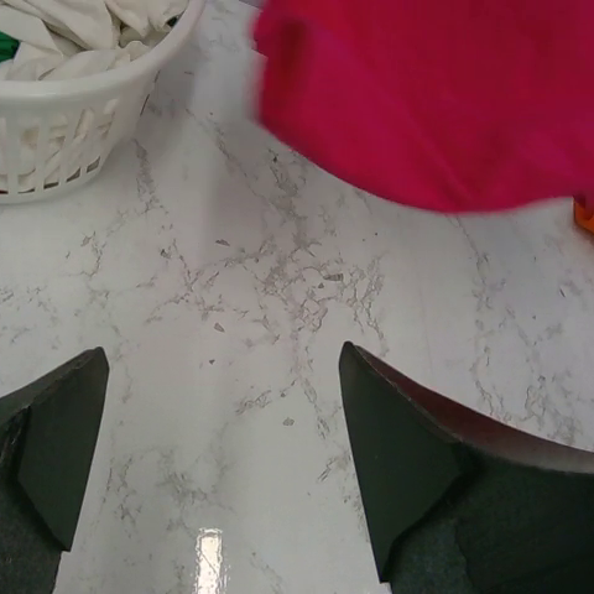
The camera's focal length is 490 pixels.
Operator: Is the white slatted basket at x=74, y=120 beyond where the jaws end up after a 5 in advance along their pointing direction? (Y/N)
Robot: Y.
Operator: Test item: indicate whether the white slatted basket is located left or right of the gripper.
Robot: Left.
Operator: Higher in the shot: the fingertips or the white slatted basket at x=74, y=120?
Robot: The white slatted basket at x=74, y=120.
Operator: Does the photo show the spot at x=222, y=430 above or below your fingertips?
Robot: Below.
